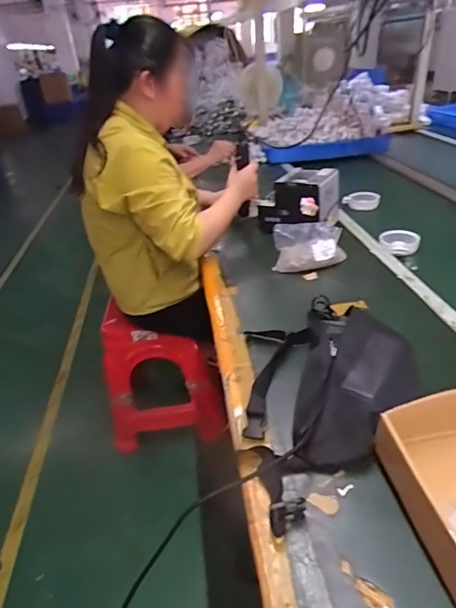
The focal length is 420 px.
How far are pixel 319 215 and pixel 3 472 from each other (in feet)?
4.141

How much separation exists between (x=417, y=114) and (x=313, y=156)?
74.1 cm

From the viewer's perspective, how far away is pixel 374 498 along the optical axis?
1.559 ft

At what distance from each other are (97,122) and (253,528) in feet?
3.141

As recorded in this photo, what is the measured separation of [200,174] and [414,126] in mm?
1075

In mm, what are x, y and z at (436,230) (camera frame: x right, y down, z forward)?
(768, -270, 1536)

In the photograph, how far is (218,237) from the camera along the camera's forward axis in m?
1.026

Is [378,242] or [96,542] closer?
[378,242]

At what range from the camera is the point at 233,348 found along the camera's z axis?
0.728 m

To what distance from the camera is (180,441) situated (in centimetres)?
136.5

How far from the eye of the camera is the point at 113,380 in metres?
1.273

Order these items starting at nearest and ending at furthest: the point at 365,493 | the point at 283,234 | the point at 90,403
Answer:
the point at 365,493, the point at 283,234, the point at 90,403

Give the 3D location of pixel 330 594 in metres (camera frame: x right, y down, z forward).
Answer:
(0.098, 0.279, 0.400)

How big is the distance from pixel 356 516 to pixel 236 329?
392 mm

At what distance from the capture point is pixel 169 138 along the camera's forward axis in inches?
98.71

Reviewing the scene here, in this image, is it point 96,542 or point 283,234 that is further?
point 96,542

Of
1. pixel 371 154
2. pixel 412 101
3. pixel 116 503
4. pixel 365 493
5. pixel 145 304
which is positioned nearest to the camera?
pixel 365 493

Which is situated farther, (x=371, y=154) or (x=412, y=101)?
(x=412, y=101)

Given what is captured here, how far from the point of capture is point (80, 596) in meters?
1.149

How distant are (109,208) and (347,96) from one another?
1.734 metres

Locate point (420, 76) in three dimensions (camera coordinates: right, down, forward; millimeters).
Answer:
(875, -1035, 1899)

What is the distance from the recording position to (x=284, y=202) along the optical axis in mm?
1050

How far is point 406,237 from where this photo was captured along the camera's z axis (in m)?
1.008
